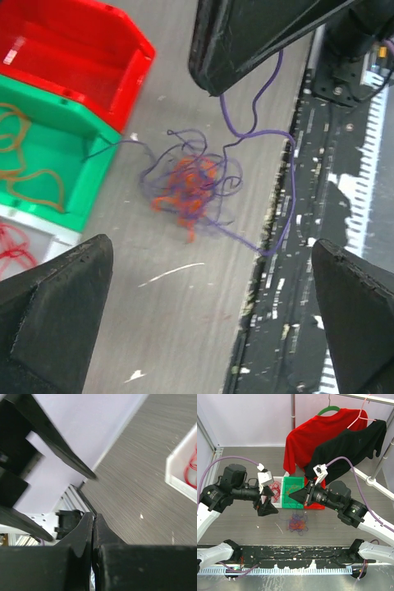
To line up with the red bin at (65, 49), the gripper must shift left.
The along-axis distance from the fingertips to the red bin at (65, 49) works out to 35.4 cm.
